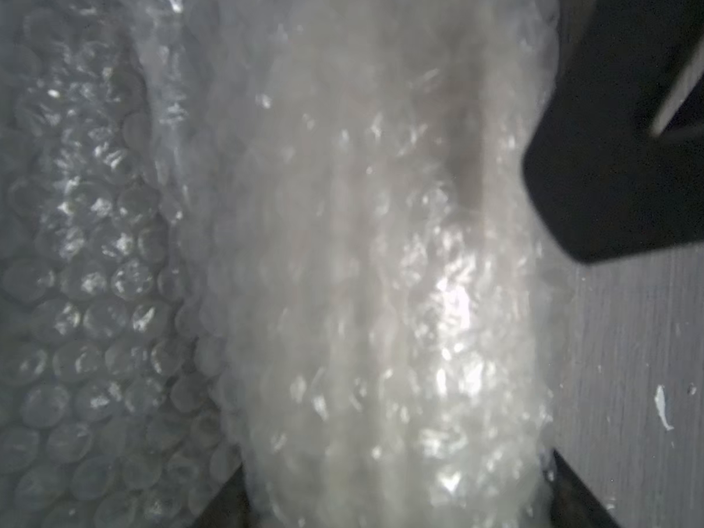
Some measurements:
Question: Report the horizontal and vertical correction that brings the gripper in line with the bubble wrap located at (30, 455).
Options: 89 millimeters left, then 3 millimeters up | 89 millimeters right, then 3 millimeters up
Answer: 89 millimeters left, then 3 millimeters up

